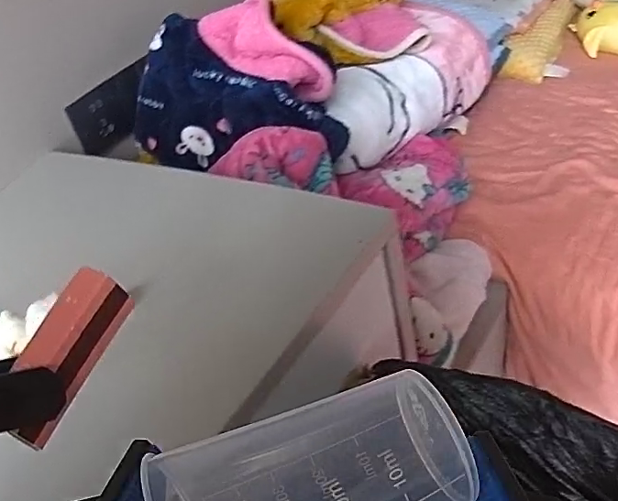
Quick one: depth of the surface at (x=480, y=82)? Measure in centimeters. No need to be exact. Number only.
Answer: 97
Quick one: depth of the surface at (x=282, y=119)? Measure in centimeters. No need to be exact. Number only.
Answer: 62
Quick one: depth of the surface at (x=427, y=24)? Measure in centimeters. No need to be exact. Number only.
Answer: 89
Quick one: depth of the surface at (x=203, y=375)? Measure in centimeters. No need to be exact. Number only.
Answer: 33
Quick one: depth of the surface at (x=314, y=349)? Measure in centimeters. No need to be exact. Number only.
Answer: 35
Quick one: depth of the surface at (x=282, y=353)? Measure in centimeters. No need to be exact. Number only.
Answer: 33
